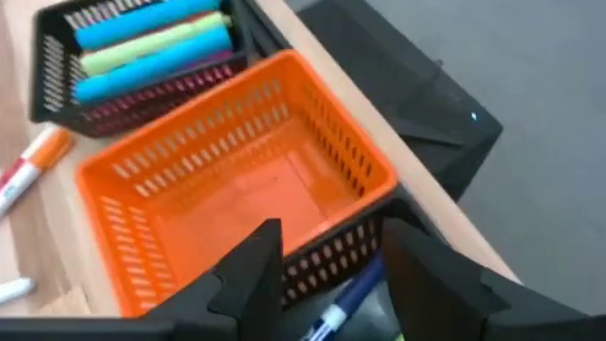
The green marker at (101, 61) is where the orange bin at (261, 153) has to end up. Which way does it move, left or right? Left
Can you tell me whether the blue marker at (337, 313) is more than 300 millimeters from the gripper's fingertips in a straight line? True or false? False
